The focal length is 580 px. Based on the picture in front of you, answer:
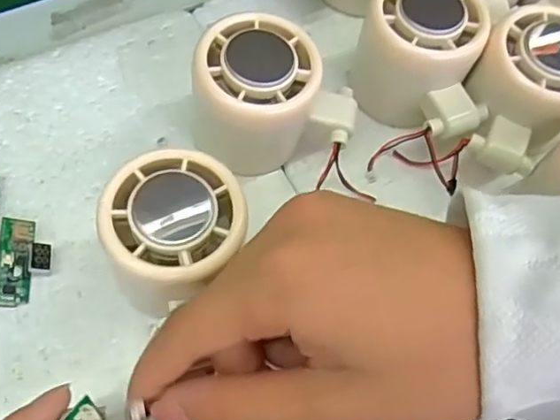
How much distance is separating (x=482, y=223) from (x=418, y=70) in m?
0.114

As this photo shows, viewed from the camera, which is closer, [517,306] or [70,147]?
[517,306]

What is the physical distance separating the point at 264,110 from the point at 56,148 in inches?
4.28

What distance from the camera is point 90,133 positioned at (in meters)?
0.284

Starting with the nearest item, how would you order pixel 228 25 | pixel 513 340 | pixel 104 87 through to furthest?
1. pixel 513 340
2. pixel 228 25
3. pixel 104 87

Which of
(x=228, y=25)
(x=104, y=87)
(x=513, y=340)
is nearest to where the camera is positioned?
(x=513, y=340)

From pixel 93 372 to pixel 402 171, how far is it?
175mm

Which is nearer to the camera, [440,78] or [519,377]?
[519,377]

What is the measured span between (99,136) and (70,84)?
3.5cm

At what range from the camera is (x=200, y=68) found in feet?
0.799

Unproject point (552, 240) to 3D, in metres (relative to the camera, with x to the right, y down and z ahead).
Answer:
(0.079, 0.009, 0.173)

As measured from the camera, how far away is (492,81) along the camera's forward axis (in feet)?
0.893

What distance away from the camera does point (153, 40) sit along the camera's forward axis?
31.0cm

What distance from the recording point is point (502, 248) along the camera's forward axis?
17.4 cm

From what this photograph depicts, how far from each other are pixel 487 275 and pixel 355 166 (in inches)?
5.27

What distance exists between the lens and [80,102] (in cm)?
29.0

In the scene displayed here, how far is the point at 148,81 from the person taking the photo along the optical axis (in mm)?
298

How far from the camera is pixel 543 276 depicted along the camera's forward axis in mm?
166

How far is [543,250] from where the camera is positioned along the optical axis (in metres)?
0.171

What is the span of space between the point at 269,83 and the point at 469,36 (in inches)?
3.89

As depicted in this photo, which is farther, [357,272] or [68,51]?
[68,51]

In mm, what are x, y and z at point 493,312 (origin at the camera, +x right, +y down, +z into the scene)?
(59, 29, 163)

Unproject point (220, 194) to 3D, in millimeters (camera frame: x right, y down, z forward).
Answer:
(-23, -6, 220)
